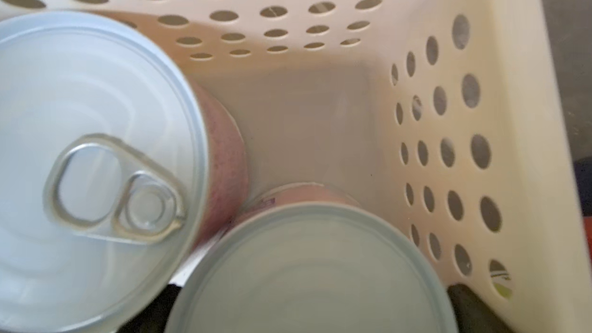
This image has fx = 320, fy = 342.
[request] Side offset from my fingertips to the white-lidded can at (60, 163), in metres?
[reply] 0.059 metres left to line up with the white-lidded can at (60, 163).
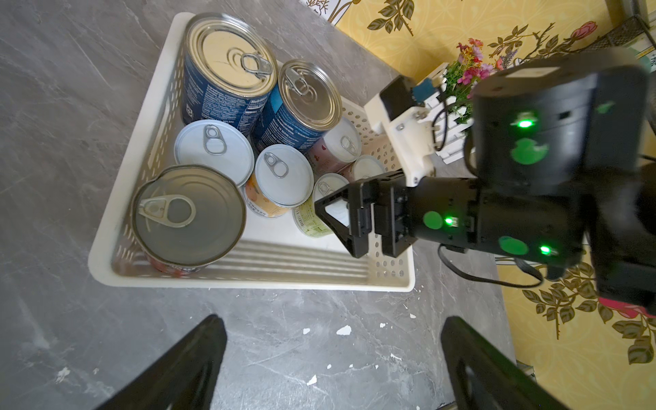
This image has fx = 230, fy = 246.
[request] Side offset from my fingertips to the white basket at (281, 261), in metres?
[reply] 0.065 metres left to line up with the white basket at (281, 261).
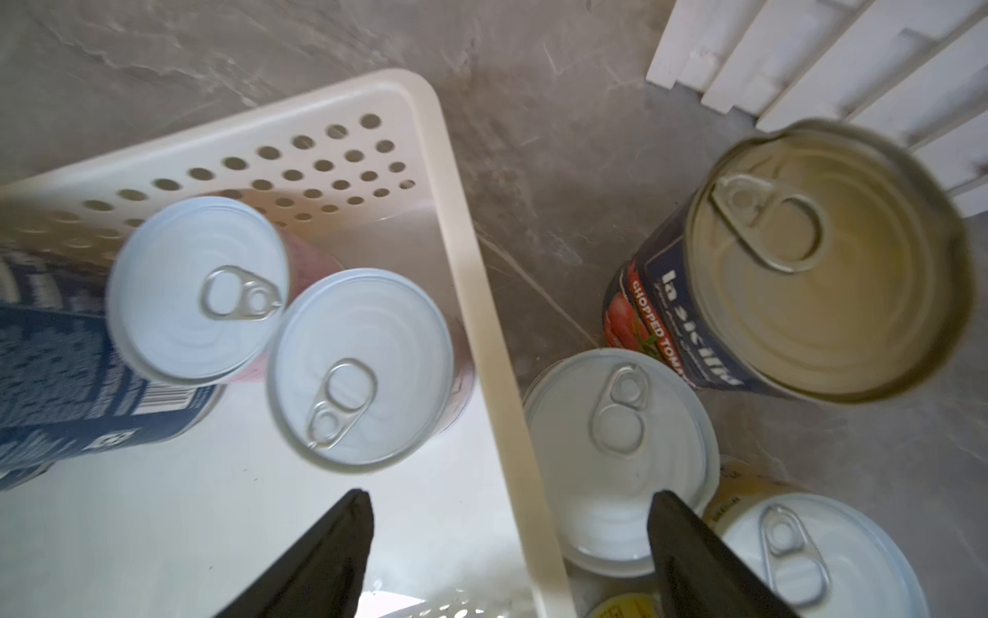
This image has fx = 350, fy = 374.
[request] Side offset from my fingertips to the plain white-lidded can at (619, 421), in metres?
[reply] 0.043 metres right to line up with the plain white-lidded can at (619, 421).
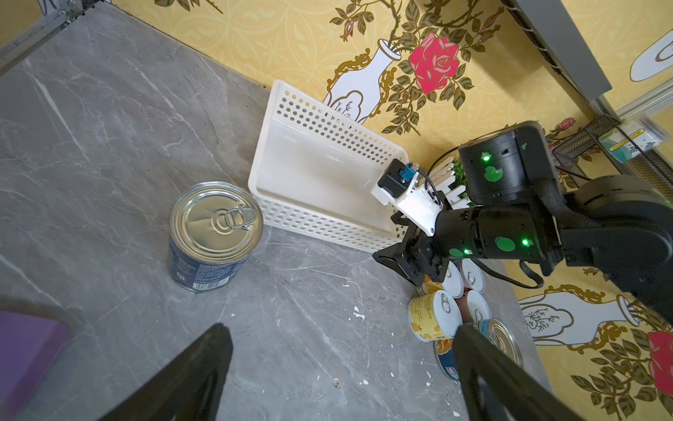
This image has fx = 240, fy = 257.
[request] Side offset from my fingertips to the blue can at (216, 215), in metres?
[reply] 0.124 metres left to line up with the blue can at (216, 215).
